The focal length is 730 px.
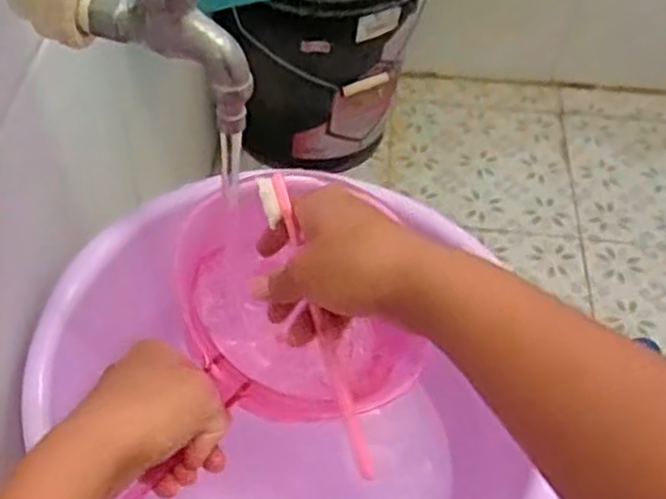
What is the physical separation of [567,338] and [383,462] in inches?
13.50

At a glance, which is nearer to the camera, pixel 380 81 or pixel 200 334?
pixel 200 334

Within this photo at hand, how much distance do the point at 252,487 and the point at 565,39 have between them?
1.127 metres

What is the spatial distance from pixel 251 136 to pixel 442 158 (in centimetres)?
34.2

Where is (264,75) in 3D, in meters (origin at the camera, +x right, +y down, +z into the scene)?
(-0.108, -0.255, 1.102)

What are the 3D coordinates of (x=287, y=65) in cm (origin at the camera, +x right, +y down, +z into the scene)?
(-7.2, -26.3, 108.3)

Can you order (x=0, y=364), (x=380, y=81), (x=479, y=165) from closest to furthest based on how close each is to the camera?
1. (x=0, y=364)
2. (x=380, y=81)
3. (x=479, y=165)

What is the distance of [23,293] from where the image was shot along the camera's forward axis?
1.505 ft

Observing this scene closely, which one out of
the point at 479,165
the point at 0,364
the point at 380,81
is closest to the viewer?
the point at 0,364

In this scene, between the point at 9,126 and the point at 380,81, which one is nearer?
the point at 9,126

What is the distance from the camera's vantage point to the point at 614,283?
1171 mm

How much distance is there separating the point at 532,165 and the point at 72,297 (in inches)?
40.07

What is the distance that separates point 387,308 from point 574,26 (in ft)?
3.977

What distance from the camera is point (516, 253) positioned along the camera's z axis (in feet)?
3.924

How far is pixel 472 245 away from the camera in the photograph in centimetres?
55.1

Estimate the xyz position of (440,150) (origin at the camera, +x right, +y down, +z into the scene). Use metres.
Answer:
(0.179, -0.169, 1.348)

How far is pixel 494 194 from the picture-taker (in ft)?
4.194

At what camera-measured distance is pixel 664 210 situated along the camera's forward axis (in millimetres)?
1298

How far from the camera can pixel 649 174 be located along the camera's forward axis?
1.387 metres

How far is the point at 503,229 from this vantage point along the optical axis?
4.049 ft

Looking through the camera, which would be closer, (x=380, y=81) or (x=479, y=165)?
(x=380, y=81)

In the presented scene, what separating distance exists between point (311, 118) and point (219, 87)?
2.719 ft

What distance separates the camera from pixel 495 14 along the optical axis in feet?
4.580
